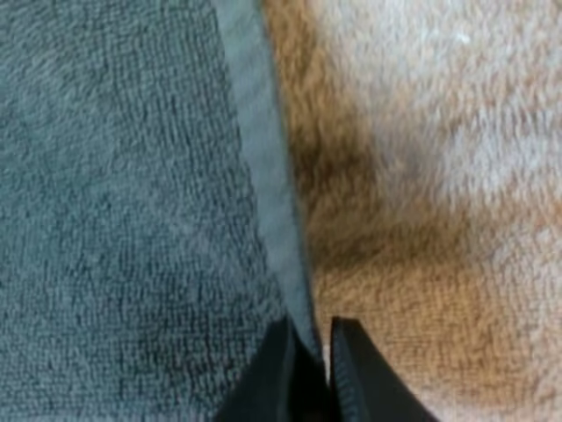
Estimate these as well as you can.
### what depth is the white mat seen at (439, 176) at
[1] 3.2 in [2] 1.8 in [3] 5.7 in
3

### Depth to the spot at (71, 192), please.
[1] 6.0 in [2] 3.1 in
1

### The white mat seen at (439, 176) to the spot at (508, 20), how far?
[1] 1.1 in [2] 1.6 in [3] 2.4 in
2

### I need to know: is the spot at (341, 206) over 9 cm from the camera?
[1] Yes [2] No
1

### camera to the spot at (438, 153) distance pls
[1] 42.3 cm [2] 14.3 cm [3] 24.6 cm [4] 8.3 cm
2

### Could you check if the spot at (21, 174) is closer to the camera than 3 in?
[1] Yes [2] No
2

